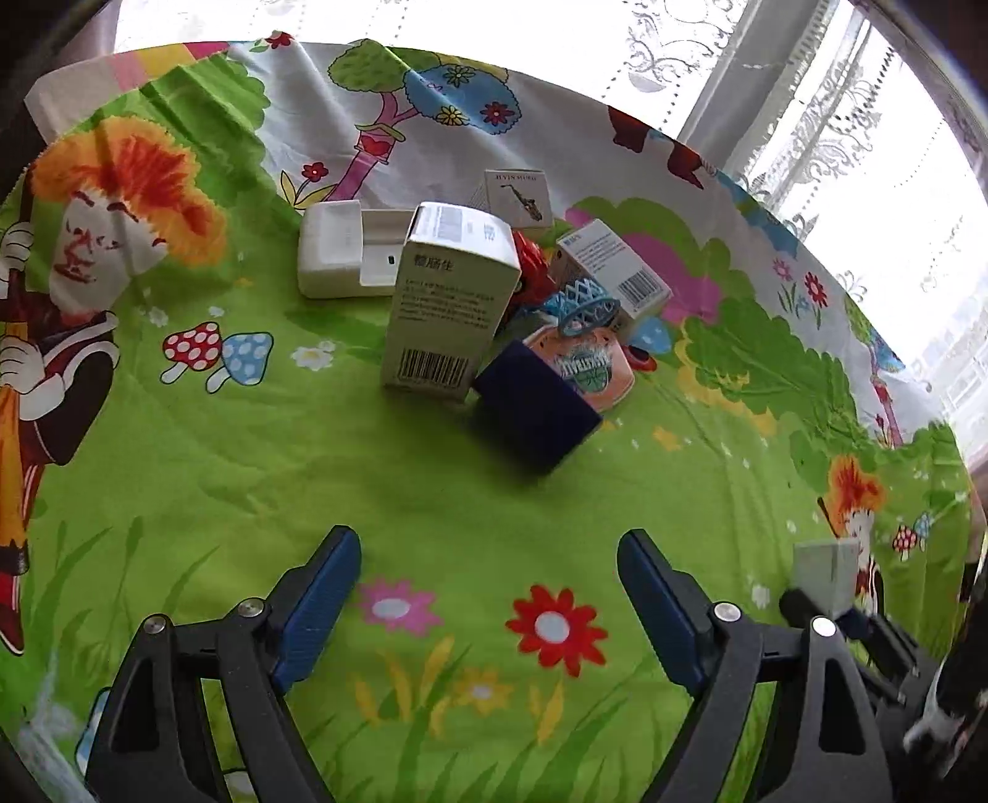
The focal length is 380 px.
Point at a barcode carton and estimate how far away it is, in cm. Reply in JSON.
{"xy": [457, 266], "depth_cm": 11.6}
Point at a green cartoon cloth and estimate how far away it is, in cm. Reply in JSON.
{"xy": [193, 419], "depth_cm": 12.2}
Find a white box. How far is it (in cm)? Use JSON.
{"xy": [347, 246], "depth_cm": 17.3}
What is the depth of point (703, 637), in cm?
6.3
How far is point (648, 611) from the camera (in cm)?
8.7
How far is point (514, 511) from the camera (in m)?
0.14
